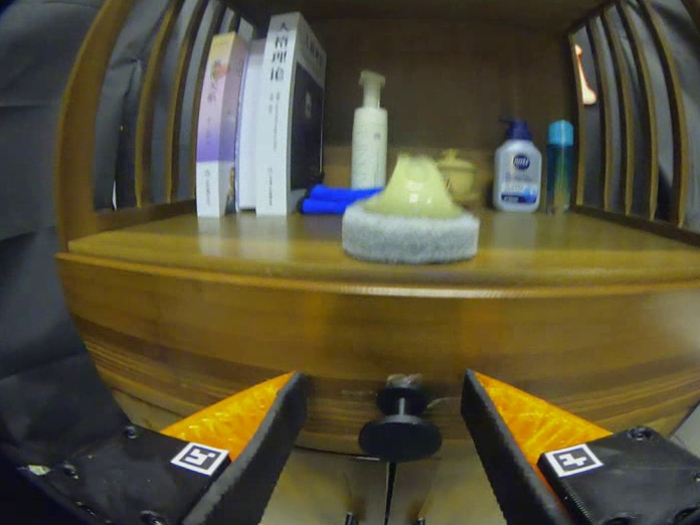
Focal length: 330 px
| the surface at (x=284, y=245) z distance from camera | 7.6 inches |
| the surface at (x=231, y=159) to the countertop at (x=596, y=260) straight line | 13.8 inches |
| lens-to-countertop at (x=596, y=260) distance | 5.8 inches |
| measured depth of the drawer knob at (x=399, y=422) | 4.4 inches |
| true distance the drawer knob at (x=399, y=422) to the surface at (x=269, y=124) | 12.7 inches |
